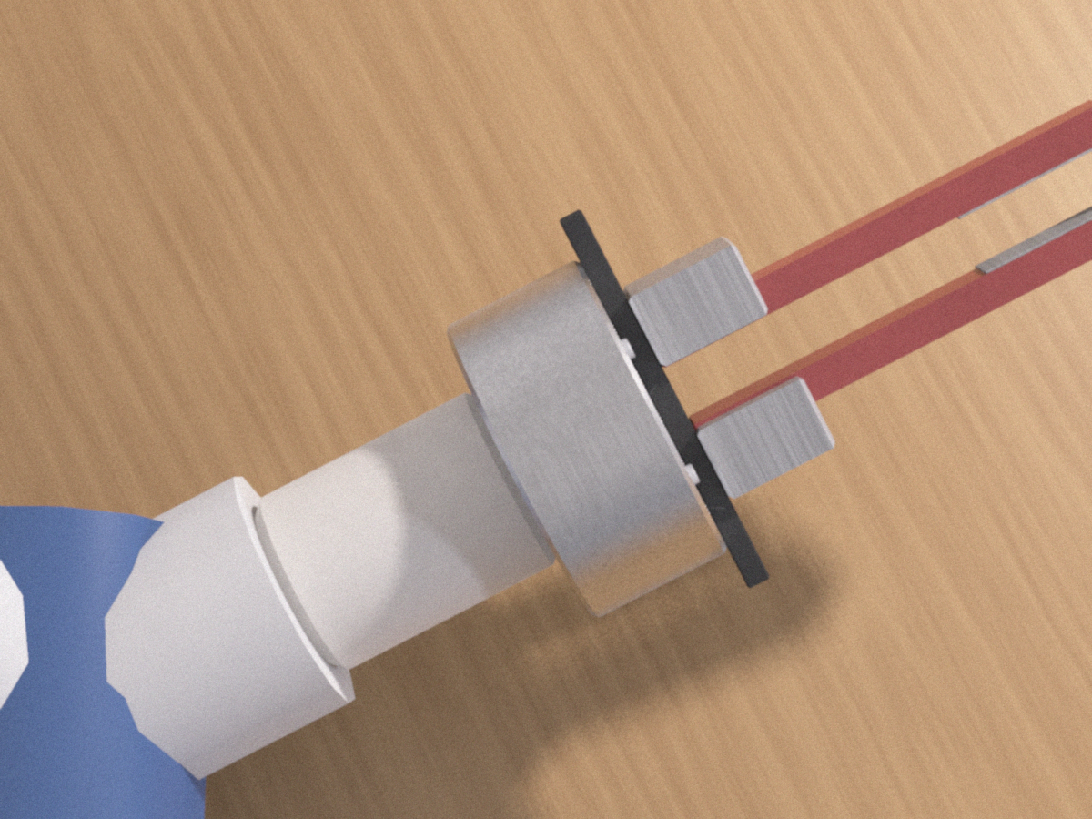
> What depth does the camera see pixel column 909, row 754 at?
78.3 cm
> What distance separates pixel column 283, row 783 from the camera?
78.2 cm
> Estimate depth: pixel column 1039, row 266.
70.5 cm
> Is the distance from the camera to pixel column 85, row 522 greater than the distance to pixel column 1051, row 287? (yes/no)
no
